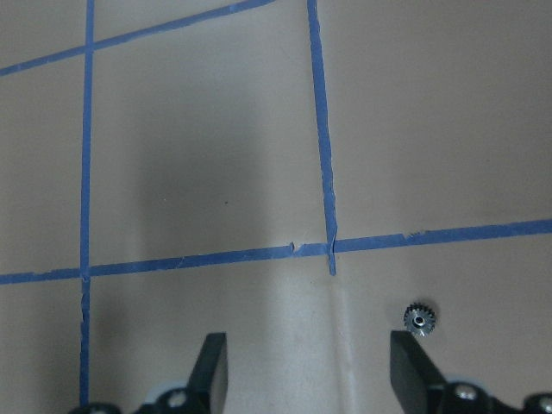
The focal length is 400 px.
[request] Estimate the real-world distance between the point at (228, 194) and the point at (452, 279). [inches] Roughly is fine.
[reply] Approximately 8 inches.
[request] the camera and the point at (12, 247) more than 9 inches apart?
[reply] Yes.
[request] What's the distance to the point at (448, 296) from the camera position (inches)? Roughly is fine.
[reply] Approximately 12 inches.
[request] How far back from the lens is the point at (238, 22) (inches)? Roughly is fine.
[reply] Approximately 15 inches.
